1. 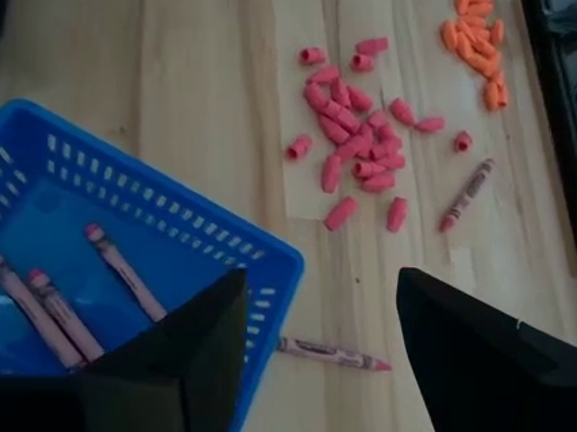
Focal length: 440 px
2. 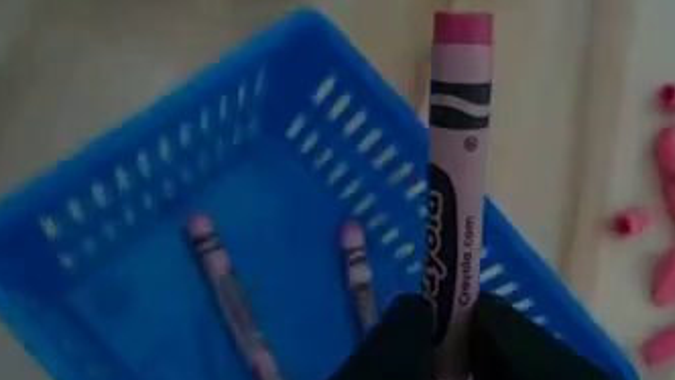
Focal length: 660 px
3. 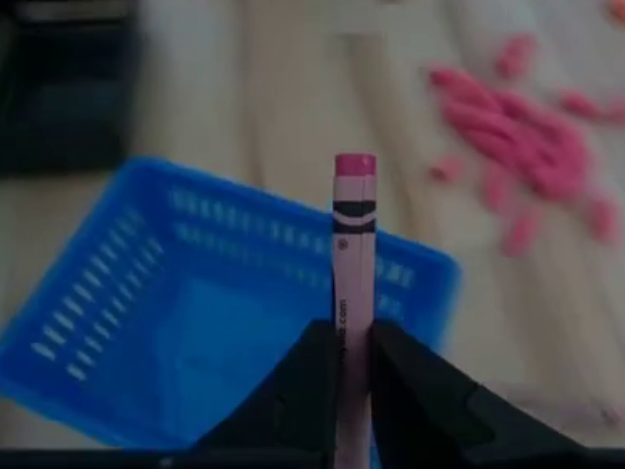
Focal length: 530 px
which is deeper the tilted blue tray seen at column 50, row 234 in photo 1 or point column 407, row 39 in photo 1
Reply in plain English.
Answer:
Point column 407, row 39 in photo 1 lies farther out.
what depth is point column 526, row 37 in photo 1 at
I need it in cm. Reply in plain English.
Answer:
45.3 cm or so.
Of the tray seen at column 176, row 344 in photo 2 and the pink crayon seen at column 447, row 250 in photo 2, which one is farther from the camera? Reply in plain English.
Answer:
The tray sits farther back.
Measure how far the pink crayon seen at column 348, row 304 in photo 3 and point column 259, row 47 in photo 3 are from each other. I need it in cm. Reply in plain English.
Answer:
Somewhere around 29.4 cm.
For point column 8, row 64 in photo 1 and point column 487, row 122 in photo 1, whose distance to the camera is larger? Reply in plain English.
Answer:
The farther one is point column 487, row 122 in photo 1.
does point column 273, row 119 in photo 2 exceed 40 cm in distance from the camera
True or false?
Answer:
false
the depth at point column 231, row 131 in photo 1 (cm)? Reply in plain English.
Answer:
28.6 cm, roughly.
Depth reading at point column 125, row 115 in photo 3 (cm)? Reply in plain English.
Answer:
Looks like 27.7 cm.
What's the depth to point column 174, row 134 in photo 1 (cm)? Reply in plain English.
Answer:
About 26.9 cm from the camera.
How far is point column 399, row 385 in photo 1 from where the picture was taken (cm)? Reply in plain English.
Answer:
I'd say 29.5 cm.
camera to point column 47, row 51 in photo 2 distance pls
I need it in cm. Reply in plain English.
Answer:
That's 22.5 cm.
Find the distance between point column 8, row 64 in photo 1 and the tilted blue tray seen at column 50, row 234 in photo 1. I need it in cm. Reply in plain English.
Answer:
Somewhere around 10.0 cm.
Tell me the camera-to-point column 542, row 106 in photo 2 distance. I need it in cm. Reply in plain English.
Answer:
Somewhere near 28.4 cm.
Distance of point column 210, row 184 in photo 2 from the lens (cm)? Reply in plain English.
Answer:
Estimated at 22.4 cm.
